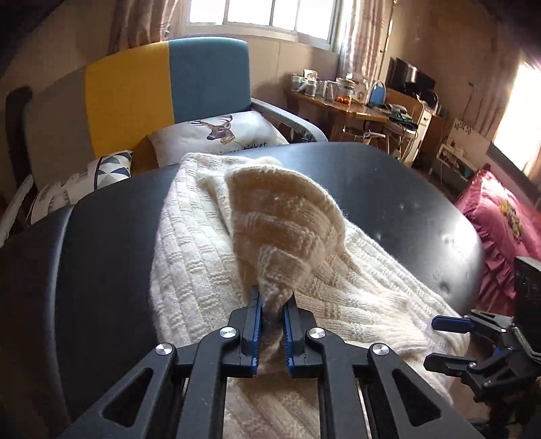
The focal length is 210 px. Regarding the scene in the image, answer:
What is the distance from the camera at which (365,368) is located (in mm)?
61

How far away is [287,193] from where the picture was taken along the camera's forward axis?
11.4 centimetres

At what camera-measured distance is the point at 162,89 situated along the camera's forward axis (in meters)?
0.599

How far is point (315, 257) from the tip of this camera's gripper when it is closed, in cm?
3.7

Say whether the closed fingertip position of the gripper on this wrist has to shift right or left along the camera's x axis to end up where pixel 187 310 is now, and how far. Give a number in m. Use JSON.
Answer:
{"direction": "left", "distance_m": 0.062}

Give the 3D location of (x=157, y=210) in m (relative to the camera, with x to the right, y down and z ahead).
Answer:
(-0.174, -0.040, 0.286)

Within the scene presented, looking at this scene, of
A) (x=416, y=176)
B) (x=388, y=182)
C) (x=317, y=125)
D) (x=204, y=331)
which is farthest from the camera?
(x=317, y=125)

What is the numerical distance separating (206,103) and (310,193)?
0.885 meters

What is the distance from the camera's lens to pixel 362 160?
1.609 ft

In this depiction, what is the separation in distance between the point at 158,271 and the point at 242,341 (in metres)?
0.139

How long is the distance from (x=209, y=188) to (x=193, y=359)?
0.859 ft

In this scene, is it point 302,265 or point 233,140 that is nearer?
point 302,265

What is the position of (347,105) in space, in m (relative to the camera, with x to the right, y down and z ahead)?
(0.466, -0.794, 1.016)

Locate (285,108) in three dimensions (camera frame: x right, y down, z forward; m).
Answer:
(0.102, -0.872, 1.218)

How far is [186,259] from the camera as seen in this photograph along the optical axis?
6.93 inches

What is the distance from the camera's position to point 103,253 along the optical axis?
0.727ft

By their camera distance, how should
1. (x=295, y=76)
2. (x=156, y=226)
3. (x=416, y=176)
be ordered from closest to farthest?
1. (x=156, y=226)
2. (x=416, y=176)
3. (x=295, y=76)

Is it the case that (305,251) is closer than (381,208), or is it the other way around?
(305,251)

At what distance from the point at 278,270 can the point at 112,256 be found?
0.808 ft

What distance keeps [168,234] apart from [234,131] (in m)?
0.628

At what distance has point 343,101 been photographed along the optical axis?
3.398 feet

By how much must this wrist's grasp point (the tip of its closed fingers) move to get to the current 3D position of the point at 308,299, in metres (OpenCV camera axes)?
(0.028, 0.010, 0.013)

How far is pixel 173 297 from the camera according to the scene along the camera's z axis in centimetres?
15.2

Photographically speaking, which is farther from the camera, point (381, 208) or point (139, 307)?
point (381, 208)

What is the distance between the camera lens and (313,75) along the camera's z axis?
1070mm

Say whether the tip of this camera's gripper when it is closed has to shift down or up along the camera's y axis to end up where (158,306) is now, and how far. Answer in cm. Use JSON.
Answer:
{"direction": "down", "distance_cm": 2.5}

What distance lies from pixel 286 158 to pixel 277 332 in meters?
0.404
